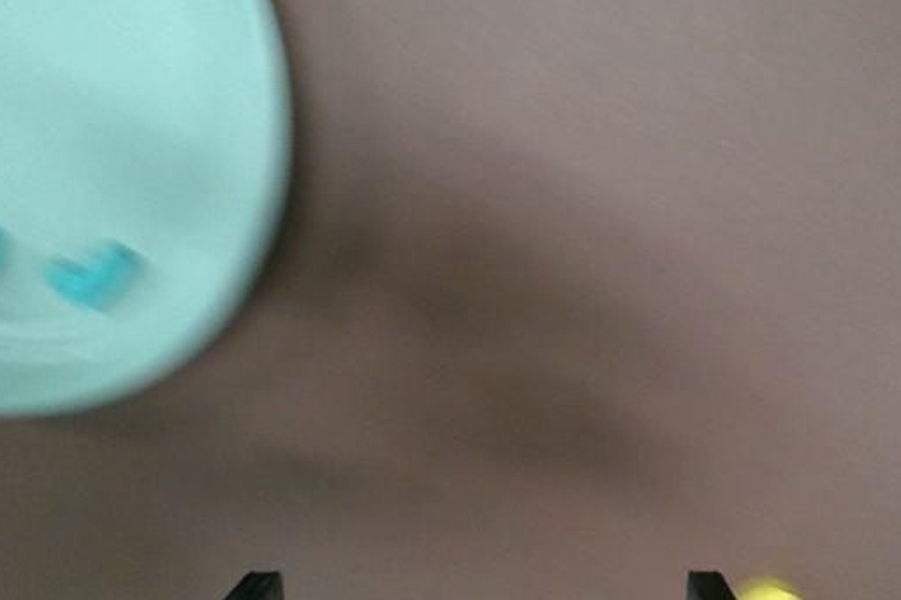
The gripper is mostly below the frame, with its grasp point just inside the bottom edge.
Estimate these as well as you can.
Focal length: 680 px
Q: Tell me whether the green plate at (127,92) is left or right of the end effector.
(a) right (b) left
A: b
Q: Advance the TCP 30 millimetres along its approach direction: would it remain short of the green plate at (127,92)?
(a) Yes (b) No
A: a
